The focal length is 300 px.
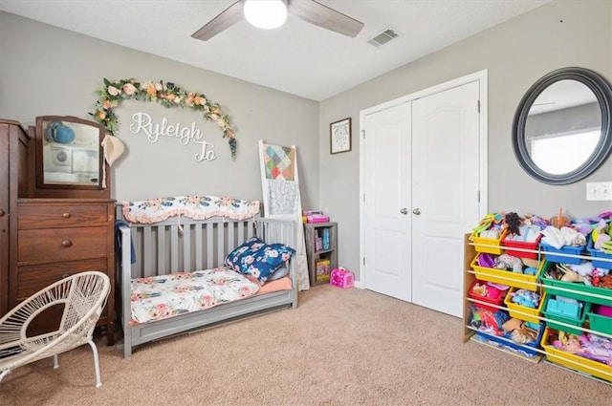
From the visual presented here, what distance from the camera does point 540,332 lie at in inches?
74.7

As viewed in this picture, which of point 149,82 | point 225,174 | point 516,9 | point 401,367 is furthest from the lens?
point 225,174

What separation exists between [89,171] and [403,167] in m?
2.87

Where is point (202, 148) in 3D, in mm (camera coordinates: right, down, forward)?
(-1084, -569, 3098)

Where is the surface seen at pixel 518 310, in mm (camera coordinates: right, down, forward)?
(1390, 706, 1938)

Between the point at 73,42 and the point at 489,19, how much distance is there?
3.33 m

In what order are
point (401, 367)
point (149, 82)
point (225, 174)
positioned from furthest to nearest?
point (225, 174) > point (149, 82) > point (401, 367)

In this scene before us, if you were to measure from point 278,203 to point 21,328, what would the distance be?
2.36 m

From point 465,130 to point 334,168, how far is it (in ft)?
5.51

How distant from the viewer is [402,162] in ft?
10.1

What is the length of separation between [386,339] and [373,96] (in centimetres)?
252

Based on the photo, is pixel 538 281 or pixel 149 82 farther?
pixel 149 82

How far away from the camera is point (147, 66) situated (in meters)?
2.77

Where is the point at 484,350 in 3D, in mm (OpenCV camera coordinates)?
(1224, 1011, 2035)

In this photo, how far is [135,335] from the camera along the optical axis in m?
1.99

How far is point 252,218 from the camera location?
10.9 feet

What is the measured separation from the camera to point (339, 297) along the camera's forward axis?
10.4ft

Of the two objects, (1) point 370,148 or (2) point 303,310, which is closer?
(2) point 303,310

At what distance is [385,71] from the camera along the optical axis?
10.5ft

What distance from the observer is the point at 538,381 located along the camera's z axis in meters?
1.68

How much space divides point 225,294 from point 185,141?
1606mm

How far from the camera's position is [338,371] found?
5.88ft

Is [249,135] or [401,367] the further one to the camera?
[249,135]
